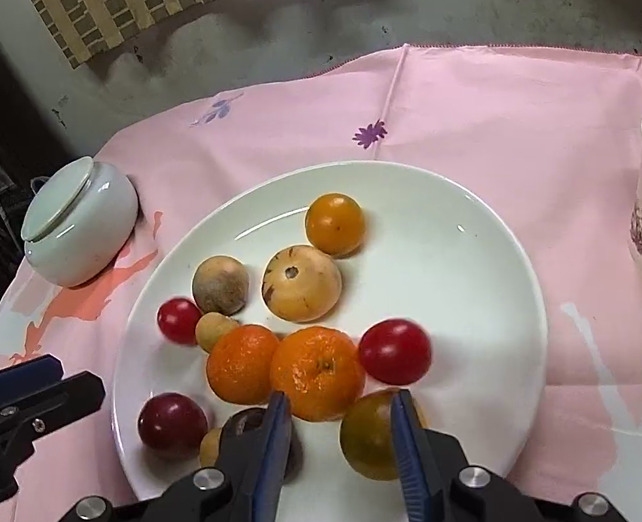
Tell me how far into the scene point (434, 92) sits, measured from the camera. Reply in plain English.
The distance from the camera to point (434, 92) is 333 millimeters.
Tell me how far into the scene point (147, 492) sits, measured from the camera. Reply in plain English.
The distance from the camera to point (147, 492) is 176 millimeters.
Tell me how far into the scene point (117, 82) sits, measured from the camera. Reply in plain English.
The distance from the camera to point (117, 82) is 1007 millimeters.
Tell me how far into the scene point (610, 9) sits, measured from the camera. Reply in plain English.
The distance from the camera to point (610, 9) is 538 millimeters.
Tell me how far into the scene point (353, 129) sits, measured from the camera. Reply in plain English.
The distance from the camera to point (353, 129) is 338 millimeters.
Tell me how far into the scene point (180, 57) sits, measured from the camera. Reply in plain English.
The distance from the camera to point (180, 57) is 918 millimeters.
